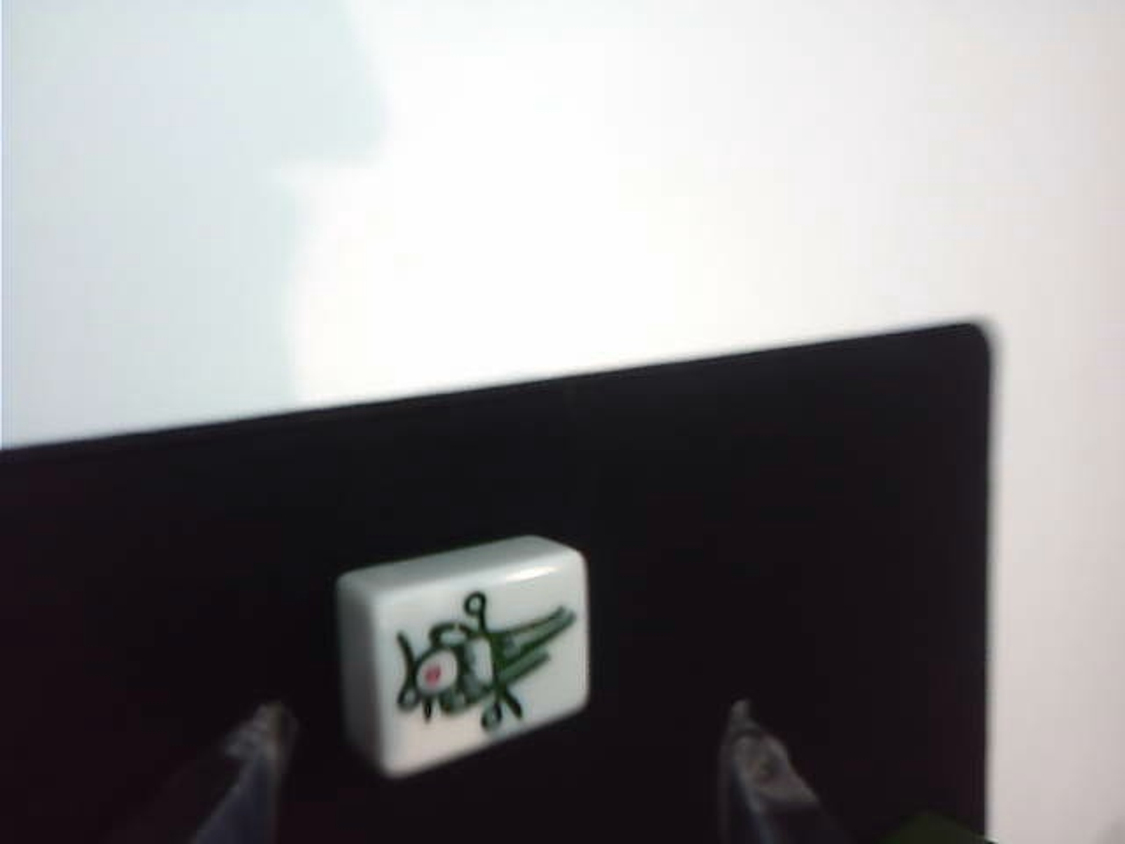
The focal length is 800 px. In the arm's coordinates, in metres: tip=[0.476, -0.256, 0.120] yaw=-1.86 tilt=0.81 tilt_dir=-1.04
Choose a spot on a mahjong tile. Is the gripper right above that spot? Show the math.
Mahjong tile: pixel (466, 653)
Going straight down, the gripper lands at: (344, 652)
Error right in the image: about 0.020 m
Error up in the image: about 0.000 m
Image right, in the arm's axes = (cos(yaw), sin(yaw)) = (cos(-1.86), sin(-1.86)) = (-0.285, -0.958)
Image up, in the arm's axes = (-sin(yaw), cos(yaw)) = (0.958, -0.285)
Move = error right * image right + error up * image up = 0.020 * (-0.285, -0.958) + 0.000 * (0.958, -0.285) = (-0.006, -0.019) m
New position = tip + move = (0.476, -0.256) + (-0.006, -0.019) = (0.470, -0.275) m
Length of the move = sqrt((-0.006)^2 + (-0.019)^2) = 0.01992 m
Lined up (within 0.02 m)? 0.01992 < 0.02, so yes
